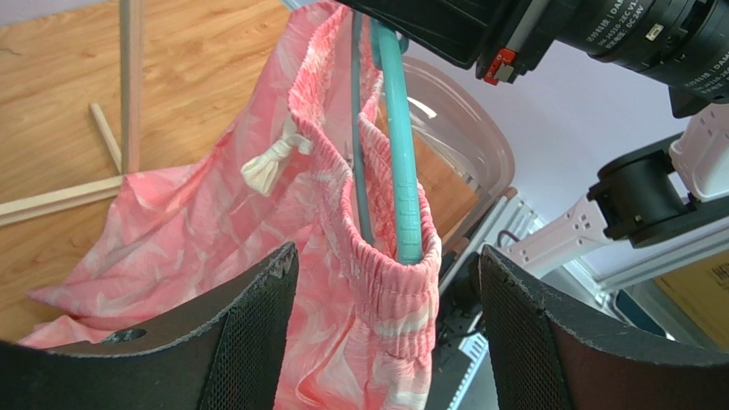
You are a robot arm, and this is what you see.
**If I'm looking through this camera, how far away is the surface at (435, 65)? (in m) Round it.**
Roughly 0.87 m.

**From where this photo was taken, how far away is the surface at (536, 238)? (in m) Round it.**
Roughly 0.56 m.

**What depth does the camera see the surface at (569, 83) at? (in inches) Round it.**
Roughly 29 in.

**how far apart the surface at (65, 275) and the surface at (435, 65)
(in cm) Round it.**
Roughly 70 cm.

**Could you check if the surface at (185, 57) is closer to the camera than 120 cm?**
Yep.

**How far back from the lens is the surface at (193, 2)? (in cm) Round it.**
Roughly 83 cm.

